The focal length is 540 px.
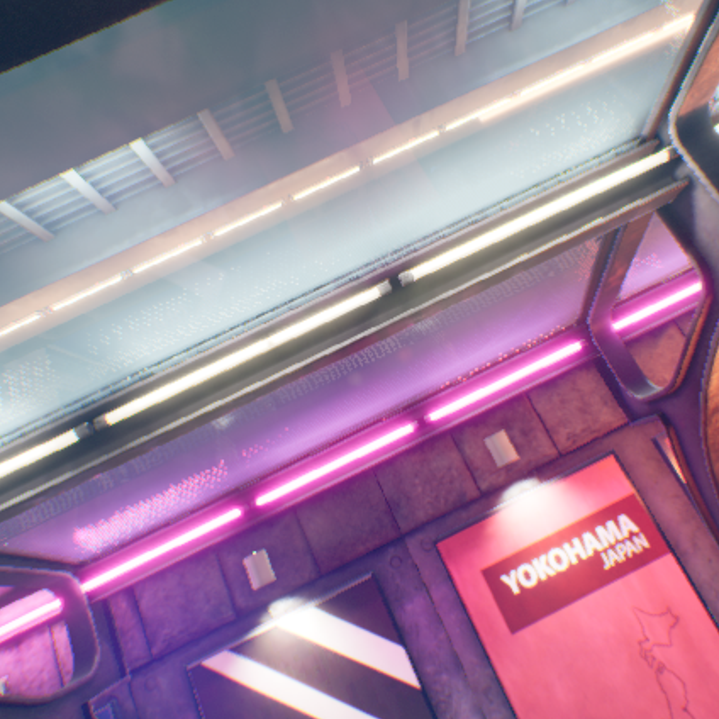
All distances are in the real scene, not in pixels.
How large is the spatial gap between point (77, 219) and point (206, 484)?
10.2m

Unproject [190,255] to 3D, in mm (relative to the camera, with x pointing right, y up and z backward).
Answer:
(-4927, 3113, -15812)

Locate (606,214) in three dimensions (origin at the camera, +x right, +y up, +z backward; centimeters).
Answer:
(190, 112, -404)

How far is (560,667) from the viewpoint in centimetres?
689

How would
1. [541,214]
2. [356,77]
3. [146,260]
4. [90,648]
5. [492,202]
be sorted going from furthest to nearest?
[492,202], [146,260], [356,77], [90,648], [541,214]

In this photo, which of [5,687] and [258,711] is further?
[5,687]

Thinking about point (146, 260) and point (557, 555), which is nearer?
point (557, 555)

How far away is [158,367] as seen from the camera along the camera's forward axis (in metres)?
31.7

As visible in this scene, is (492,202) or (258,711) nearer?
(258,711)

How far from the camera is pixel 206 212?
1427cm

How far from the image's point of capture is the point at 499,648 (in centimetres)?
701

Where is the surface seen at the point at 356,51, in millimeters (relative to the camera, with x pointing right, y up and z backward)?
(-54, 7840, -13147)

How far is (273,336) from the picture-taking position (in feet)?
12.5

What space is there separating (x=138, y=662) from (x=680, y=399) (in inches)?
291

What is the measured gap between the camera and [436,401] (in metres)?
6.89

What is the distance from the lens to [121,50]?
9.01 meters

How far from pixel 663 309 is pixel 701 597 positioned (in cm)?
359

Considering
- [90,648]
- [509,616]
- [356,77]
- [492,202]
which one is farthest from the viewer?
[492,202]

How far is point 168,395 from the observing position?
3.84m

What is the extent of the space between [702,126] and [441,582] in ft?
19.7

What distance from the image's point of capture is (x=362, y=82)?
1423 cm

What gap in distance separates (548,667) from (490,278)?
5395 millimetres

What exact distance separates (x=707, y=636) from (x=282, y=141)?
13.7 metres
